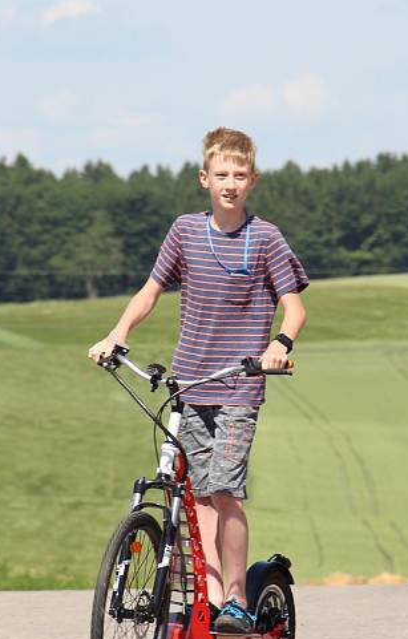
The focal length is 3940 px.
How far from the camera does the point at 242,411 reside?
15368 millimetres

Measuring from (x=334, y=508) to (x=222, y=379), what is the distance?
43.2 meters

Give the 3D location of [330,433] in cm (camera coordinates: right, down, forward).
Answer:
(250, 227, 7818)

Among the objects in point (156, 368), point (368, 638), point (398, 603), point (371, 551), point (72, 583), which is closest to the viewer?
point (156, 368)

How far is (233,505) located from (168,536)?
99 cm

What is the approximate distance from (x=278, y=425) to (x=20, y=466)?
52.9ft

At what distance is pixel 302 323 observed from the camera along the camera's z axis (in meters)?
16.2

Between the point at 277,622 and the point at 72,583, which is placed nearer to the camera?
the point at 277,622

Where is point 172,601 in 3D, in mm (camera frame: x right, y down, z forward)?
(-123, 1089, 15238)

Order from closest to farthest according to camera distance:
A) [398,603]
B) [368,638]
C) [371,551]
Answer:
[368,638]
[398,603]
[371,551]

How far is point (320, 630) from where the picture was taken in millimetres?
20799

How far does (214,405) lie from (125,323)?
18.8 inches

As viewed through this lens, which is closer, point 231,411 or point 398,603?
point 231,411

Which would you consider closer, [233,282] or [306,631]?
[233,282]

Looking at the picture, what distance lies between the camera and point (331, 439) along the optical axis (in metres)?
76.4

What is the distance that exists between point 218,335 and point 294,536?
3718 cm

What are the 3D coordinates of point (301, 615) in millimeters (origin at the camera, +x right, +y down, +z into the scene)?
(553, 1689, 22461)

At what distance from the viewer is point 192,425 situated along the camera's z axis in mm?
15482

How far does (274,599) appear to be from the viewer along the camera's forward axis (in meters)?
16.2

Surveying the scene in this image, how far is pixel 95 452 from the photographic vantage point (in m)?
68.2

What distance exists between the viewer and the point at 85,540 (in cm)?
5008

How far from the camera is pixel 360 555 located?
49409 mm

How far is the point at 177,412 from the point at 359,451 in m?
58.0
